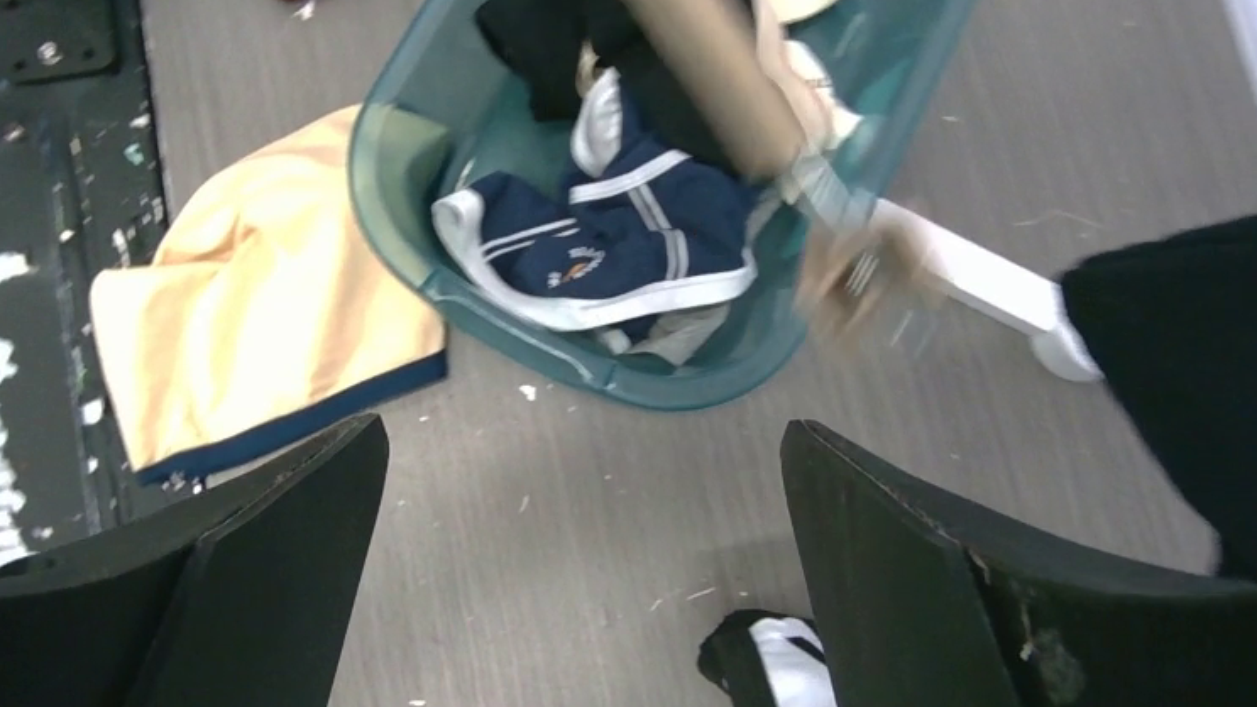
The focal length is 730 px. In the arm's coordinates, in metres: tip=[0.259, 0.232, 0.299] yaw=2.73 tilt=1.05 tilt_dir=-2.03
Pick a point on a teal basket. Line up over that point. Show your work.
Teal basket: pixel (445, 129)
Spot straight below the gripper: (548, 460)
Offset right in the picture ≈ -0.062 m
Offset up in the picture ≈ 0.192 m
Picture right, in the arm's axes = (cos(yaw), sin(yaw)) = (cos(2.73), sin(2.73)) = (-0.916, 0.400)
Picture up, in the arm's axes = (-sin(yaw), cos(yaw)) = (-0.400, -0.916)
Move = offset right · picture right + offset up · picture up = -0.062 · (-0.916, 0.400) + 0.192 · (-0.400, -0.916) = (-0.020, -0.201) m
Goal = tip + move = (0.259, 0.232) + (-0.020, -0.201) = (0.239, 0.031) m
Length of the move = √((-0.020)² + (-0.201)²) = 0.202 m
Lined up to begin with (within 0.02 m)? 0.202 ≥ 0.02, so no
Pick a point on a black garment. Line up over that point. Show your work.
Black garment: pixel (1191, 306)
Spot straight below the gripper: (548, 460)
Offset right in the picture ≈ 0.141 m
Offset up in the picture ≈ 0.028 m
Picture right, in the arm's axes = (cos(yaw), sin(yaw)) = (cos(2.73), sin(2.73)) = (-0.916, 0.400)
Picture up, in the arm's axes = (-sin(yaw), cos(yaw)) = (-0.400, -0.916)
Move = offset right · picture right + offset up · picture up = 0.141 · (-0.916, 0.400) + 0.028 · (-0.400, -0.916) = (-0.140, 0.031) m
Goal = tip + move = (0.259, 0.232) + (-0.140, 0.031) = (0.119, 0.263) m
Length of the move = √((-0.140)² + 0.031²) = 0.143 m
Lined up to begin with (within 0.02 m)? 0.143 ≥ 0.02, so no
